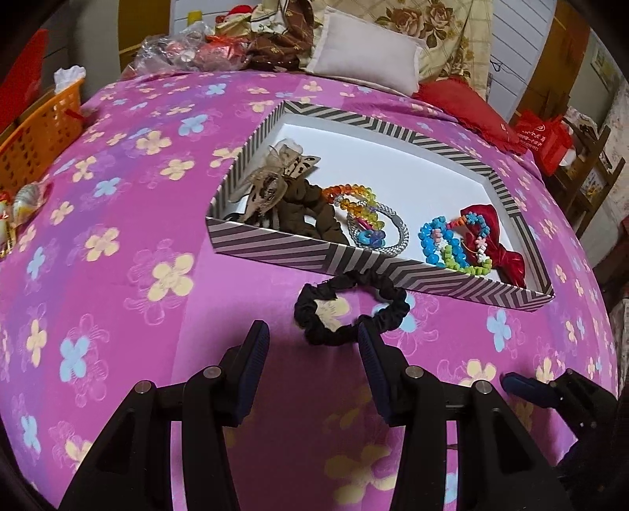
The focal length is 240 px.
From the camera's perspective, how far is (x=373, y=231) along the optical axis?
17.0 centimetres

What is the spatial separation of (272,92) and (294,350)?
454 mm

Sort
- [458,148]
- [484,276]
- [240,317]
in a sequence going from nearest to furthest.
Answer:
[240,317]
[484,276]
[458,148]

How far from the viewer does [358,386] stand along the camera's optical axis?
0.13 m

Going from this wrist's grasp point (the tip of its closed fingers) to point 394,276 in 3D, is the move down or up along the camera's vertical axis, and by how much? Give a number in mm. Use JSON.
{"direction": "up", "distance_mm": 26}

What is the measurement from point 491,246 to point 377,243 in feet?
0.42

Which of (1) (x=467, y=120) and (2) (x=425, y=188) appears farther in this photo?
(1) (x=467, y=120)

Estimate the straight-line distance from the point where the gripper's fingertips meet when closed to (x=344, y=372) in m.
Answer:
0.04

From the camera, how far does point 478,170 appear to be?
28.6 cm

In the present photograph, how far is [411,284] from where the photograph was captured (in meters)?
0.16

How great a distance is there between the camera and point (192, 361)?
0.12 metres

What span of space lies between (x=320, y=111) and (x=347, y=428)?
32.6 cm

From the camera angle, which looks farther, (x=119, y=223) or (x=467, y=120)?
(x=467, y=120)

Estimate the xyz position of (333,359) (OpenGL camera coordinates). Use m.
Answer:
(0.011, -0.057, -0.137)

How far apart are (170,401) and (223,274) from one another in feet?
0.34

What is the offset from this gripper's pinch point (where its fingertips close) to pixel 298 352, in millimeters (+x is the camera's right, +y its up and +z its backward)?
(-10, -17, -6)

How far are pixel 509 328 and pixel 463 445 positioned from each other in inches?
7.13

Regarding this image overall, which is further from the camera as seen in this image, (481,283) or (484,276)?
(484,276)

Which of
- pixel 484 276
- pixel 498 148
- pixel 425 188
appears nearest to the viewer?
pixel 484 276

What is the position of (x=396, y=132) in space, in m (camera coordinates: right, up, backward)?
(0.108, 0.174, -0.273)

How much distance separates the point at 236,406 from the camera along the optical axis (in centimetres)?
6.5

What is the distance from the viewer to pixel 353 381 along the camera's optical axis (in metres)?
0.13

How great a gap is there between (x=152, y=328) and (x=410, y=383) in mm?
147

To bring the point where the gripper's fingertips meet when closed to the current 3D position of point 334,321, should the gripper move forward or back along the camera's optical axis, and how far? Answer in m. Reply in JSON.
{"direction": "forward", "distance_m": 0.020}

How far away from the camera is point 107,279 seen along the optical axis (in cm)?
13.4

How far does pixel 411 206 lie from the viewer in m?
0.23

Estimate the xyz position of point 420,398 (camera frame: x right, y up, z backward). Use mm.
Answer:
(33, -42, -62)
